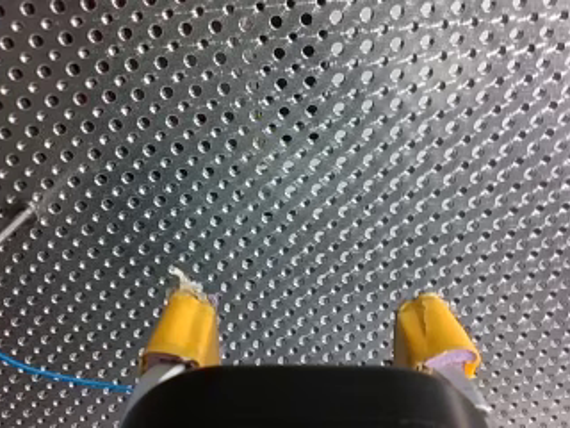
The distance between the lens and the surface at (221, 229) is 422 mm.
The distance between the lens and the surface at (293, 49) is 366 mm.
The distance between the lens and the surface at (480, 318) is 454 mm.
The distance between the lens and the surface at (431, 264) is 433 mm.
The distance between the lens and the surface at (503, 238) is 423 mm.
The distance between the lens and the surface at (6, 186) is 409 mm.
